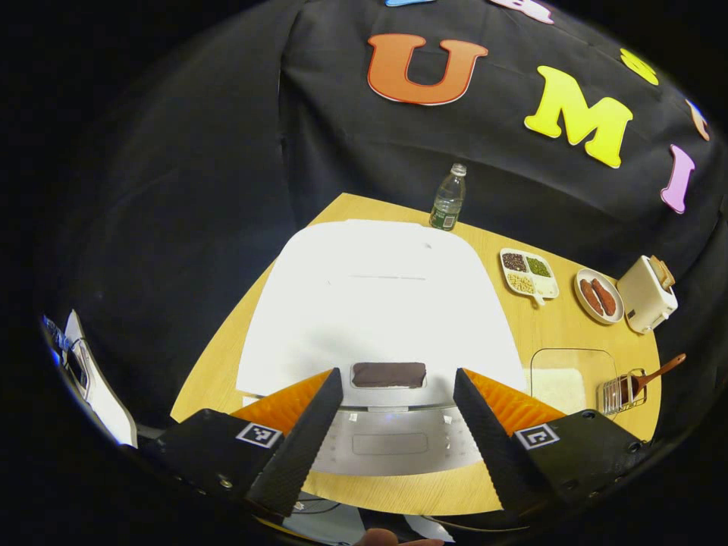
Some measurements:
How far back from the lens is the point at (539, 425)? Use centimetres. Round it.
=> 6 centimetres
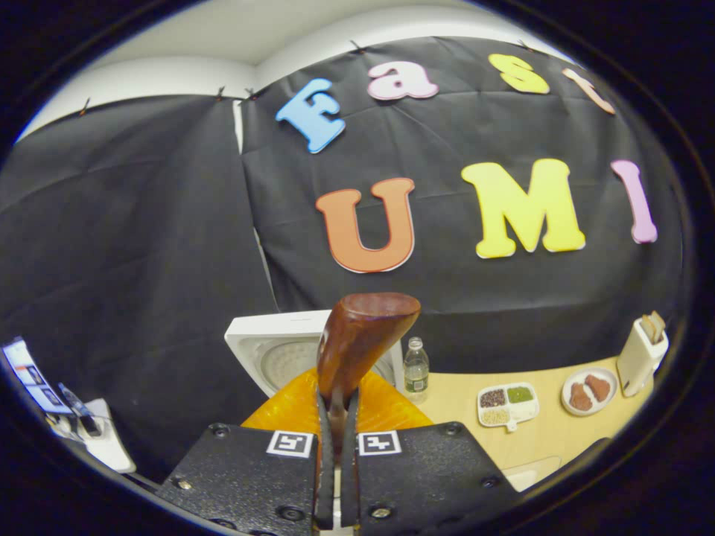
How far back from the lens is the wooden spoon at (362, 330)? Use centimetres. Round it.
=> 8 centimetres
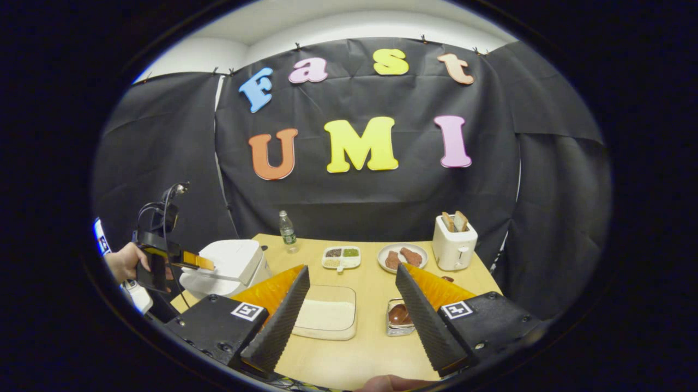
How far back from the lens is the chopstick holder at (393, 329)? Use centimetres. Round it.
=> 28 centimetres
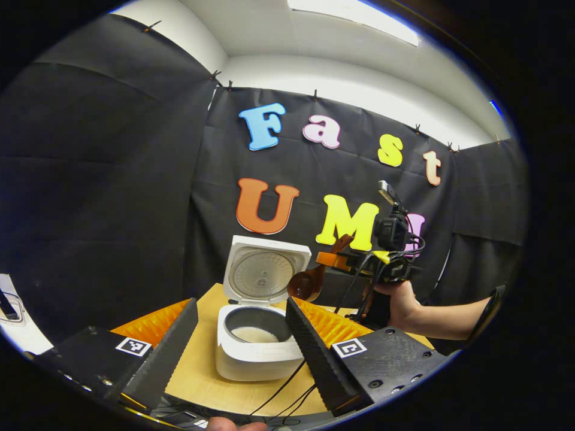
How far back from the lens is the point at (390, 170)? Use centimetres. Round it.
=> 100 centimetres
